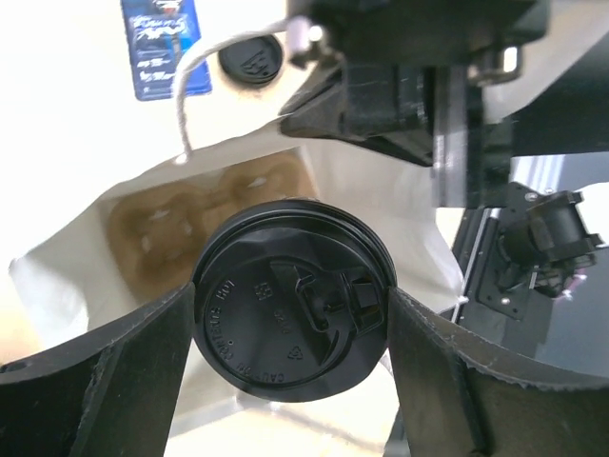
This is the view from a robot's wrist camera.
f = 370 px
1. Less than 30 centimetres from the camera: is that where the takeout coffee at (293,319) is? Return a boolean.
True
